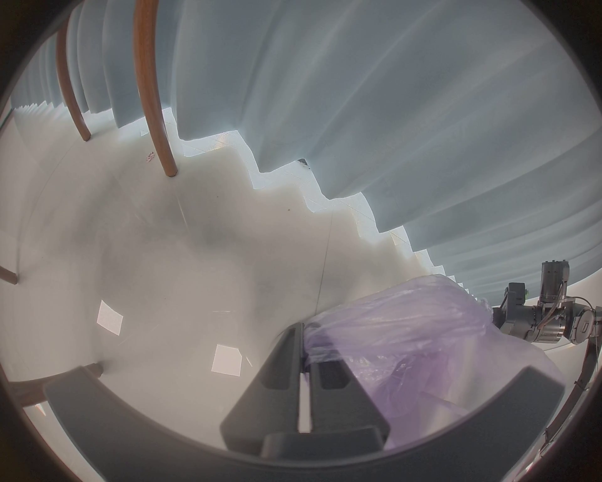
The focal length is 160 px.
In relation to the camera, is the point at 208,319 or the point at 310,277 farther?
the point at 310,277

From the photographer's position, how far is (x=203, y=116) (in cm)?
25.3

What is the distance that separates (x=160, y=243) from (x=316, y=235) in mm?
332

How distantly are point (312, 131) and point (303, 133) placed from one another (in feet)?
0.082

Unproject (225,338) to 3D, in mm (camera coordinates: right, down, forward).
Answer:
(-132, 171, 246)

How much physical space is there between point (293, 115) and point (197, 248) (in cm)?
28.4

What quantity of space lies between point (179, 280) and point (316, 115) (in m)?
0.389

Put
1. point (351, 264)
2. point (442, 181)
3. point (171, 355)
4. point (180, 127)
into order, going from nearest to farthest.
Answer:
1. point (171, 355)
2. point (180, 127)
3. point (442, 181)
4. point (351, 264)

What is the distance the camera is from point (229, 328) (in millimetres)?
254

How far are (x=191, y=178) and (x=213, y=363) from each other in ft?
1.189

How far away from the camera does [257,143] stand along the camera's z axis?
29.4 cm

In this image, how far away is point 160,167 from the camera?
0.260m

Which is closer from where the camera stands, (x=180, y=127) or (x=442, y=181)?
(x=180, y=127)

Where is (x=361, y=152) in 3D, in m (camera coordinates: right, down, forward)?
(0.116, -0.167, 0.272)

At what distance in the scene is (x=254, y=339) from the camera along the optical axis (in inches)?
10.51

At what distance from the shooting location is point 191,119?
24.0cm

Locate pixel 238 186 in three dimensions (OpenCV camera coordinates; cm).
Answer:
(-13.6, -12.2, 33.7)

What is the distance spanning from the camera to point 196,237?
0.271 metres

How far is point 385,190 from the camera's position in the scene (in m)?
0.406

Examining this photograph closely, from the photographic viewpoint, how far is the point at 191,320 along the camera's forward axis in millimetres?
229

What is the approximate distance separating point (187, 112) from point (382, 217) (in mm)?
536

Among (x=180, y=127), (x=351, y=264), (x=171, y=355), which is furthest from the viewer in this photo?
(x=351, y=264)
